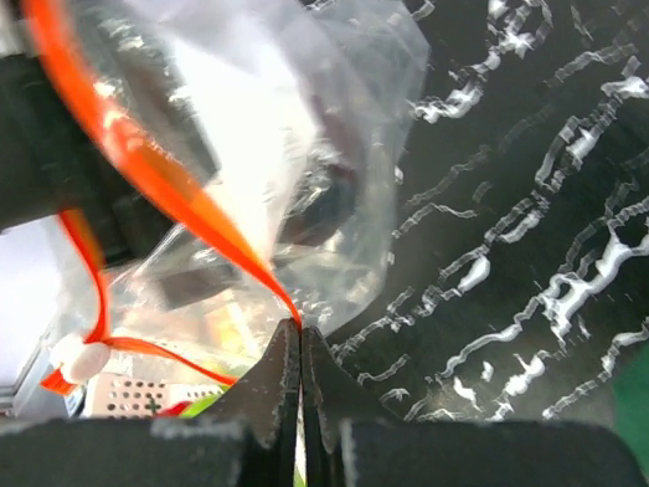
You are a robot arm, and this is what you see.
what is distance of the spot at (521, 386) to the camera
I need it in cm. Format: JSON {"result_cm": 29.7}
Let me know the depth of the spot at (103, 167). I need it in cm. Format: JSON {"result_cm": 15.7}
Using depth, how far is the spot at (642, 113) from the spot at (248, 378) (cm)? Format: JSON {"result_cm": 28.9}
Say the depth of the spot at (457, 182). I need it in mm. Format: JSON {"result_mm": 348}
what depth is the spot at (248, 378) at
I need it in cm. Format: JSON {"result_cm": 9.8}
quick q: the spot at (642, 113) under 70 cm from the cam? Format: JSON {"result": true}
